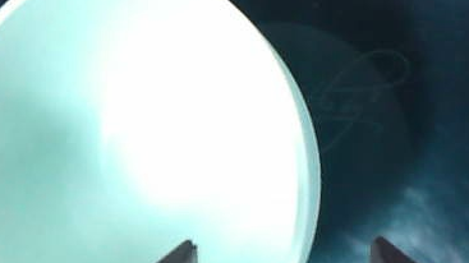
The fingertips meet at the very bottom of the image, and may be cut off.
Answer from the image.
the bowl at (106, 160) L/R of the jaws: left
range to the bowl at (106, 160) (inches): 8.2
